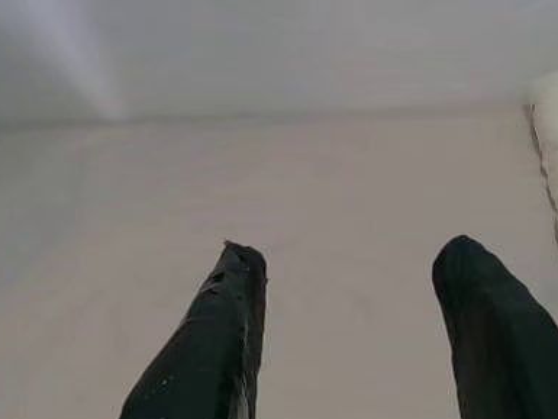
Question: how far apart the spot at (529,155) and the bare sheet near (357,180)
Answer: About 24.5 centimeters apart.

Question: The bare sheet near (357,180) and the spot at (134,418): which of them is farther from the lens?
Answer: The bare sheet near (357,180) is farther.

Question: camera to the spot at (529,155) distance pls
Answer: Estimated at 83.0 centimeters.

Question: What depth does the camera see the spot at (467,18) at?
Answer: Looks like 90.8 centimeters.

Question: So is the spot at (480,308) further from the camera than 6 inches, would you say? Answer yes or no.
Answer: No

